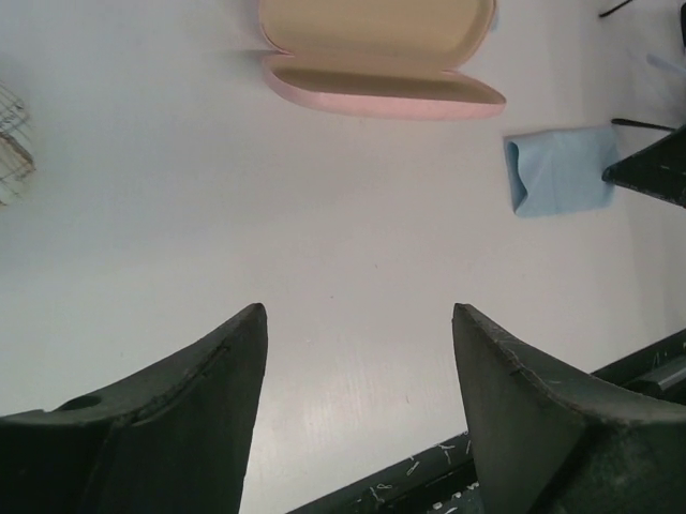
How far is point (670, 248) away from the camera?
0.460 meters

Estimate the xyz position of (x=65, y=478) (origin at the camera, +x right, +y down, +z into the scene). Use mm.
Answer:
(-32, 26, 55)

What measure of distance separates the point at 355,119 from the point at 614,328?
313 millimetres

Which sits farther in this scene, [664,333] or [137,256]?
[664,333]

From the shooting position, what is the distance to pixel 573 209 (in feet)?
1.292

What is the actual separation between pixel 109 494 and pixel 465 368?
9.3 cm

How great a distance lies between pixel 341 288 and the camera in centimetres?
29.5

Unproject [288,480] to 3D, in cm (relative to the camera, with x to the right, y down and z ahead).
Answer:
(-3.2, 13.4, 27.7)

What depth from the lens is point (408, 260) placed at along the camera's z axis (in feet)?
1.041

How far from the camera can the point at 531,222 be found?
0.371 meters

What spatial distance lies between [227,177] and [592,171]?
0.322 m

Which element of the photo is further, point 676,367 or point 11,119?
point 676,367

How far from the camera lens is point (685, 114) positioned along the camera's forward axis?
0.477 m

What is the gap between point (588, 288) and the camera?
401 mm

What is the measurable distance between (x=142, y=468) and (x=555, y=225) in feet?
1.258

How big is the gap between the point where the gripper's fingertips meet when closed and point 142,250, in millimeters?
147

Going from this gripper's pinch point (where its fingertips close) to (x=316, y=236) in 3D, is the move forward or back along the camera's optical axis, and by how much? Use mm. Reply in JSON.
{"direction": "forward", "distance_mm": 139}

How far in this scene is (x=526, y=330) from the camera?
1.200 ft

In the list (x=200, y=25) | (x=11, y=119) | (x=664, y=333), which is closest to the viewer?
(x=11, y=119)

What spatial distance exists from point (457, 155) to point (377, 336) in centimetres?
14.5

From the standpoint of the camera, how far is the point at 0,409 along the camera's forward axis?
0.715 feet

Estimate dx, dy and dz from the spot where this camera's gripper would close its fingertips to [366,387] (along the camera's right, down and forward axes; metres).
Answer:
(0.010, 0.067, 0.152)

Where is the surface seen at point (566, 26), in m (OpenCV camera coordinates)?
(0.196, -0.203, 0.395)

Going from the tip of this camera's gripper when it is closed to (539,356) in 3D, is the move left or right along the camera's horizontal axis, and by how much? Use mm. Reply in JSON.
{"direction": "right", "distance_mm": 37}

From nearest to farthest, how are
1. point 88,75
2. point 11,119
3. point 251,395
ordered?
1. point 251,395
2. point 11,119
3. point 88,75

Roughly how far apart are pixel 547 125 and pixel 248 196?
0.866ft

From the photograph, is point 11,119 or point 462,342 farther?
point 11,119
